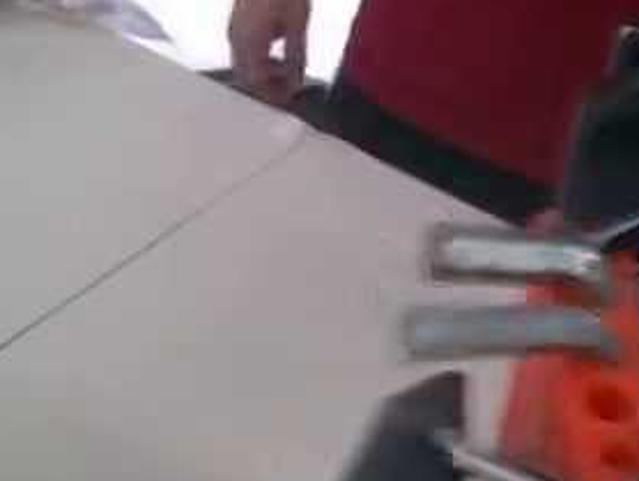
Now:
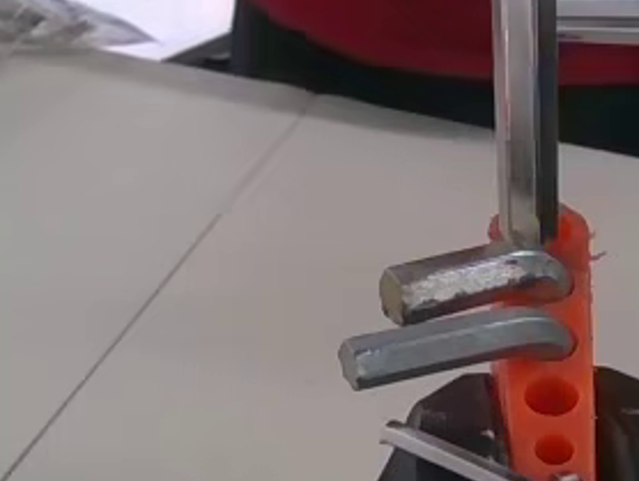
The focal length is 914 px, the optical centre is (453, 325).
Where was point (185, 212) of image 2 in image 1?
[172, 201]
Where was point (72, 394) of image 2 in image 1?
[26, 334]
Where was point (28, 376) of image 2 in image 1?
out of view
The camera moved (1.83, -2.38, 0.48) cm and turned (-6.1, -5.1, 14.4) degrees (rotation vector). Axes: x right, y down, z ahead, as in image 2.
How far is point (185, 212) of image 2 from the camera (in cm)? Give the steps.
Match in image 1: (172, 201)
Lens distortion: small
Without the rotation = (172, 201) rotated by (6.1, 5.1, -14.4) degrees = (221, 169)
Parallax in y = 169 - 212 = -43 px
Pixels from centre = 169 - 325 = -156 px
Depth = (focal length · move down - pixels from centre · move ahead) / parallax = (914 · (-2.38) - (-156) · 0.48) / (-43) = (-2175.32 - (-74.88)) / (-43) = -2100.44 / (-43) = 48.8 cm
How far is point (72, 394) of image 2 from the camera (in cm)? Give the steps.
Match in image 1: (26, 334)
Lens distortion: small
Without the rotation = (26, 334) rotated by (6.1, 5.1, -14.4) degrees = (124, 331)
Parallax in y = 331 - 394 = -63 px
Pixels from centre = 331 - 325 = 6 px
Depth = (focal length · move down - pixels from centre · move ahead) / parallax = (914 · (-2.38) - 6 · 0.48) / (-63) = (-2175.32 - 2.88) / (-63) = -2178.2 / (-63) = 34.6 cm
